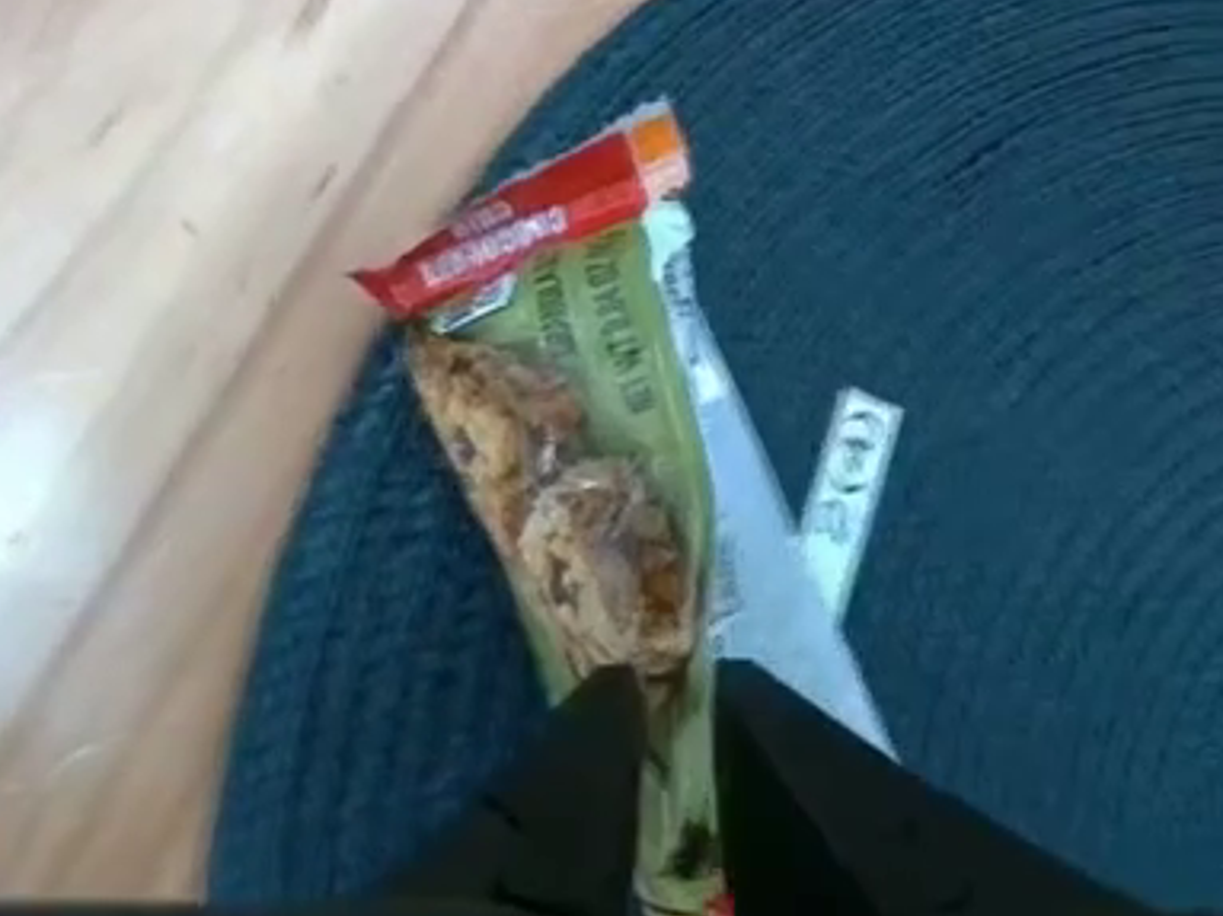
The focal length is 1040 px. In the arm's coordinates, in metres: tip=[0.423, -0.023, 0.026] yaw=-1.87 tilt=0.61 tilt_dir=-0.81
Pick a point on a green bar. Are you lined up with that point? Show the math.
Green bar: pixel (576, 499)
Spot straight below the gripper: (600, 715)
Offset right in the picture ≈ -0.010 m
Offset up in the picture ≈ 0.024 m
Picture right, in the arm's axes = (cos(yaw), sin(yaw)) = (cos(-1.87), sin(-1.87)) = (-0.295, -0.956)
Picture up, in the arm's axes = (-sin(yaw), cos(yaw)) = (0.956, -0.295)
Move = offset right × picture right + offset up × picture up = -0.010 × (-0.295, -0.956) + 0.024 × (0.956, -0.295) = (0.026, 0.002) m
Goal = tip + move = (0.423, -0.023) + (0.026, 0.002) = (0.449, -0.021) m
Distance to move = √(0.026² + 0.002²) = 0.026 m
Lined up (within 0.02 m)? 0.026 ≥ 0.02, so no
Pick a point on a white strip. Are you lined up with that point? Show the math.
White strip: pixel (847, 477)
Spot straight below the gripper: (600, 715)
Offset right in the picture ≈ 0.037 m
Offset up in the picture ≈ 0.033 m
Picture right, in the arm's axes = (cos(yaw), sin(yaw)) = (cos(-1.87), sin(-1.87)) = (-0.295, -0.956)
Picture up, in the arm's axes = (-sin(yaw), cos(yaw)) = (0.956, -0.295)
Move = offset right × picture right + offset up × picture up = 0.037 × (-0.295, -0.956) + 0.033 × (0.956, -0.295) = (0.021, -0.045) m
Goal = tip + move = (0.423, -0.023) + (0.021, -0.045) = (0.444, -0.068) m
Distance to move = √(0.021² + (-0.045)²) = 0.050 m
Lined up (within 0.02 m)? 0.050 ≥ 0.02, so no
